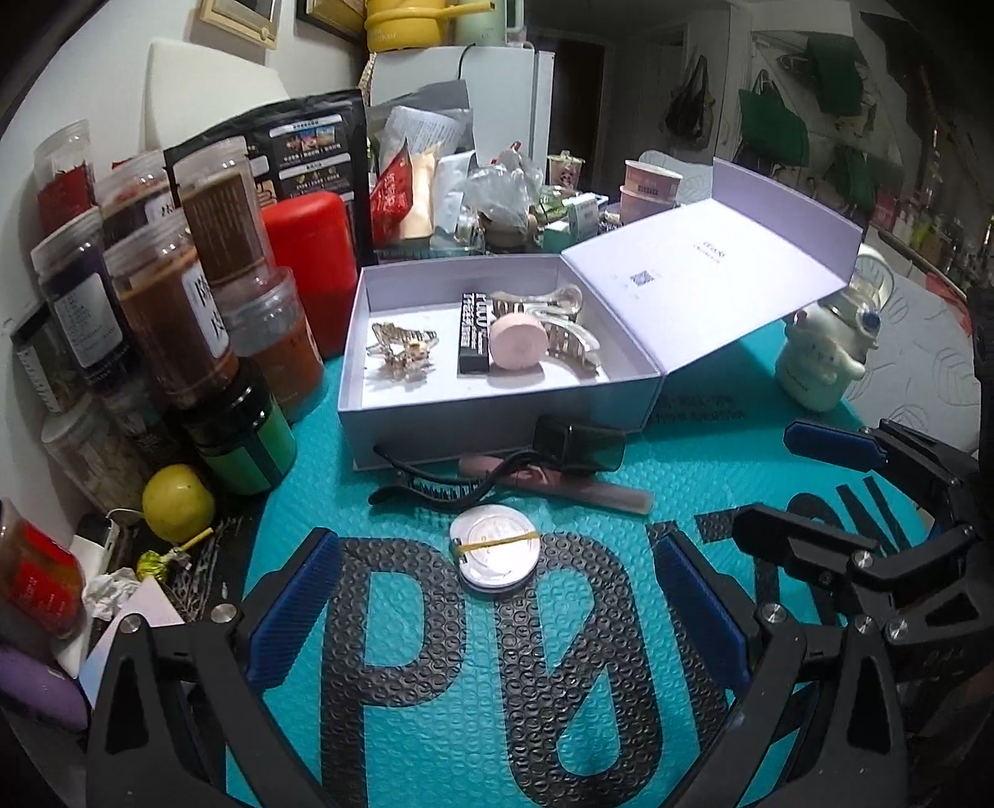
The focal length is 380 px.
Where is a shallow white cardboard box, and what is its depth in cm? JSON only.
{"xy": [681, 281], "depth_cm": 29.3}
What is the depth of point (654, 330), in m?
0.276
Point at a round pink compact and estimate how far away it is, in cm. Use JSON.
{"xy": [519, 340], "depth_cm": 31.1}
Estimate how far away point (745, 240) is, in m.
0.295
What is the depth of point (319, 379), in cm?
29.8
